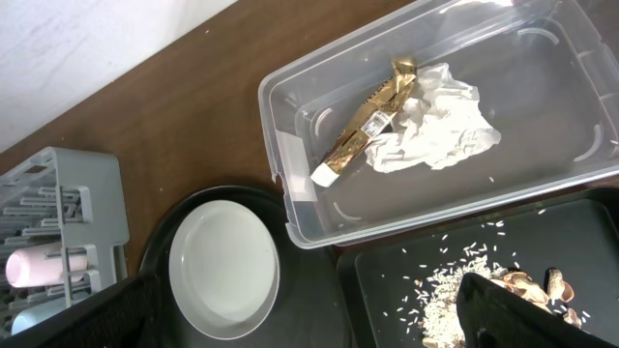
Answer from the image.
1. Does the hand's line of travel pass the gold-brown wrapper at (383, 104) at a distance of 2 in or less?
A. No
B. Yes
A.
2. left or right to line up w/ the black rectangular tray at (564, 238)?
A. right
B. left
A.
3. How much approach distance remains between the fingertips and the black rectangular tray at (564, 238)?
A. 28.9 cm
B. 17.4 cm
B.
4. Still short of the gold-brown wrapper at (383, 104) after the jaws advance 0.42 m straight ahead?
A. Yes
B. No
B.
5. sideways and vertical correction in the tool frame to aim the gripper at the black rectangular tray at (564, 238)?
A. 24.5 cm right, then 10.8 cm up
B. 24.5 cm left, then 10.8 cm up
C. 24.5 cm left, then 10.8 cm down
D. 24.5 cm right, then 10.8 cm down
D.
